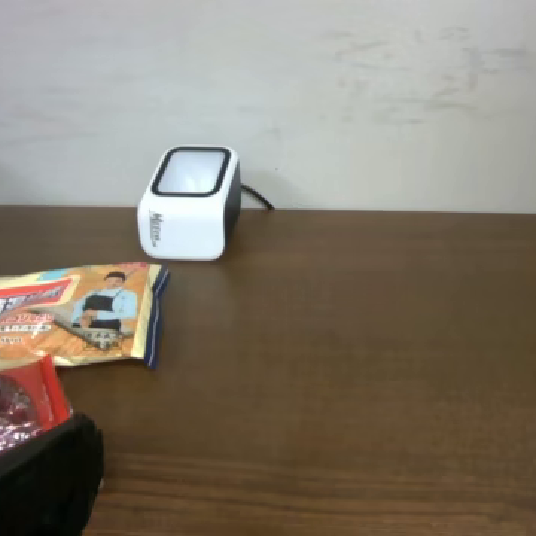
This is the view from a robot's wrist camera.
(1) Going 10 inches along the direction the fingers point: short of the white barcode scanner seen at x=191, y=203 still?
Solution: Yes.
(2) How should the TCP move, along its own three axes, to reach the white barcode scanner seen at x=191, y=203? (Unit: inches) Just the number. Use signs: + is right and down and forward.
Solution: [-5.7, 2.9, 15.7]
